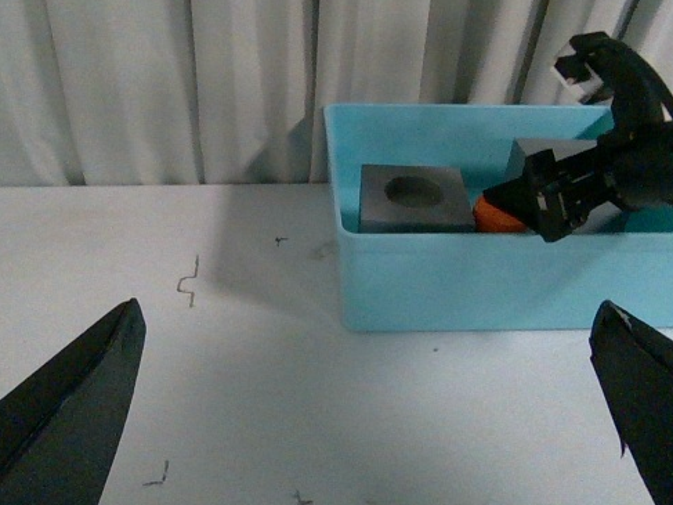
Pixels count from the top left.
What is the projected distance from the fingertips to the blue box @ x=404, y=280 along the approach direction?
It's 24.2 cm.
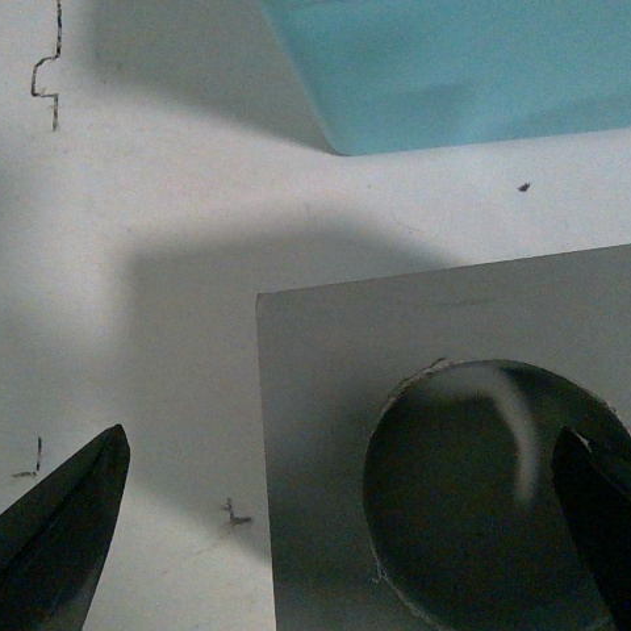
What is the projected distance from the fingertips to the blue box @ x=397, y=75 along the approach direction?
It's 7.9 cm.
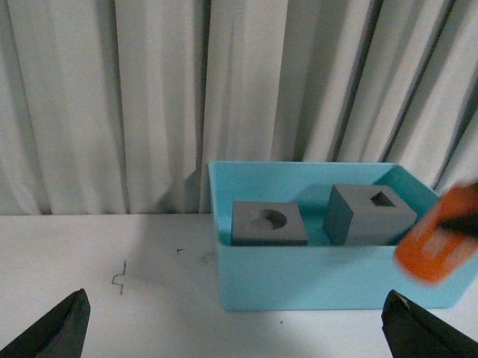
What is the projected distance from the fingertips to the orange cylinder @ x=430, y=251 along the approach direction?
It's 14.3 cm.
